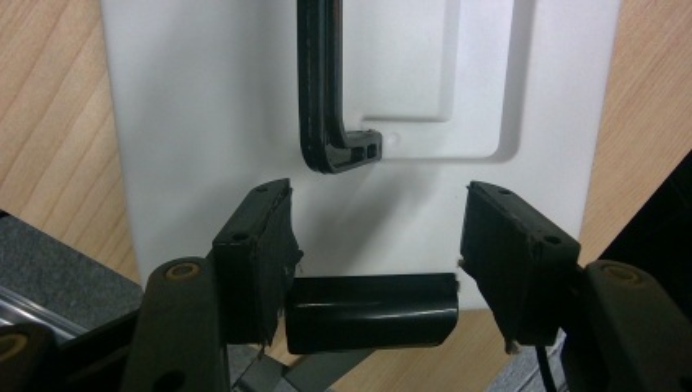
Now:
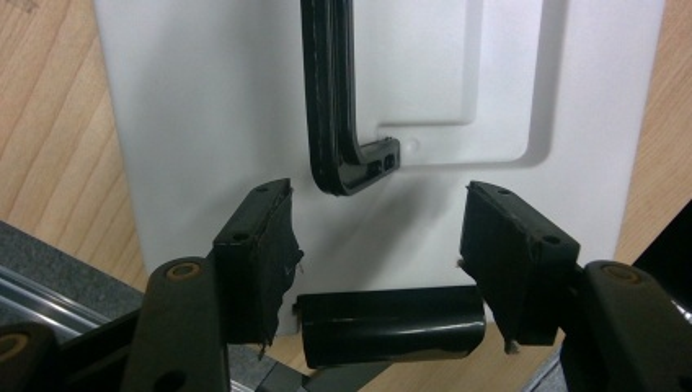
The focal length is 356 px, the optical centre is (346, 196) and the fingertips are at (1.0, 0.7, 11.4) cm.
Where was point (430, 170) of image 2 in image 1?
[409, 163]
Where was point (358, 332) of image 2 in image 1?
[341, 316]
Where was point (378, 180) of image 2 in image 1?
[362, 165]
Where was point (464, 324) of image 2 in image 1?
[439, 310]
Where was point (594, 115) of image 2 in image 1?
[558, 118]
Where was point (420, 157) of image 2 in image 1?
[400, 150]
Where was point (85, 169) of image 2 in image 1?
[77, 153]
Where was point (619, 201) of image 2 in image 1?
[580, 201]
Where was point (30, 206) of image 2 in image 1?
[17, 187]
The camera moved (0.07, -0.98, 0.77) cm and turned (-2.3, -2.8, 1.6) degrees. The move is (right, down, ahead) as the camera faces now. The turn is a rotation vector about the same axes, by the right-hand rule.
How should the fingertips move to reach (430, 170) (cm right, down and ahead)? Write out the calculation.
Match in image 1: (409, 163)
Lens distortion: small
Corrected for the turn = (409, 163) rotated by (2.3, 2.8, -1.6) degrees = (426, 146)
Disparity in y = 146 - 170 = -24 px
Pixels from centre = 146 - 196 = -50 px
Depth = (focal length * move down - pixels from centre * move ahead) / disparity = (356 * (-0.98) - (-50) * 0.77) / (-24) = (-348.88 - (-38.5)) / (-24) = -310.38 / (-24) = 12.9 cm
Right of the camera = (x - centre x) * depth / focal length = (430 - 346) * 12.9 / 356 = 3.0 cm
Down from the camera = (y - centre y) * depth / focal length = (170 - 196) * 12.9 / 356 = -0.9 cm
From the fingertips = (right, down, depth) - fingertips = (3.0, -0.9, 12.9) - (1.0, 0.7, 11.4) = (2.0, -1.6, 1.5) cm
Between the fingers? no
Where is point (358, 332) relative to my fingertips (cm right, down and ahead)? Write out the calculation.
Match in image 1: (341, 316)
Lens distortion: small
Corrected for the turn = (341, 316) rotated by (2.3, 2.8, -1.6) degrees = (361, 300)
Disparity in y = 300 - 332 = -32 px
Pixels from centre = 300 - 196 = 104 px
Depth = (focal length * move down - pixels from centre * move ahead) / disparity = (356 * (-0.98) - 104 * 0.77) / (-32) = (-348.88 - 80.08) / (-32) = -428.96 / (-32) = 13.4 cm
Right of the camera = (x - centre x) * depth / focal length = (358 - 346) * 13.4 / 356 = 0.5 cm
Down from the camera = (y - centre y) * depth / focal length = (332 - 196) * 13.4 / 356 = 5.1 cm
From the fingertips = (right, down, depth) - fingertips = (0.5, 5.1, 13.4) - (1.0, 0.7, 11.4) = (-0.5, 4.4, 2.0) cm
Between the fingers? no
